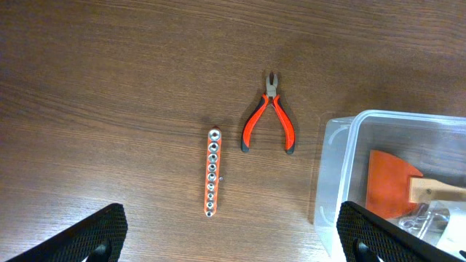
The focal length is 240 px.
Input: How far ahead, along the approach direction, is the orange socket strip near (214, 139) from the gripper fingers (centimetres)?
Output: 20.5 centimetres
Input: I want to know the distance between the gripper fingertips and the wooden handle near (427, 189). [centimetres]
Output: 34.8 centimetres
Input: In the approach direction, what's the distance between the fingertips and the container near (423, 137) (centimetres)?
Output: 22.5 centimetres
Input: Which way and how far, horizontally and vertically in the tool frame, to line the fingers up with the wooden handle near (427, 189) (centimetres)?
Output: right by 26.4 centimetres, then down by 13.8 centimetres
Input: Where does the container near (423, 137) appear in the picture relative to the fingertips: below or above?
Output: above
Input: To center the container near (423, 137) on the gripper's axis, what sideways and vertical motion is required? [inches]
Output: right by 10.6 inches, then down by 3.2 inches
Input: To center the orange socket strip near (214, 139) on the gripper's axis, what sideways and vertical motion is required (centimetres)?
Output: left by 2.5 centimetres, then down by 7.5 centimetres
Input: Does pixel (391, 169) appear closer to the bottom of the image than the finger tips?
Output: no
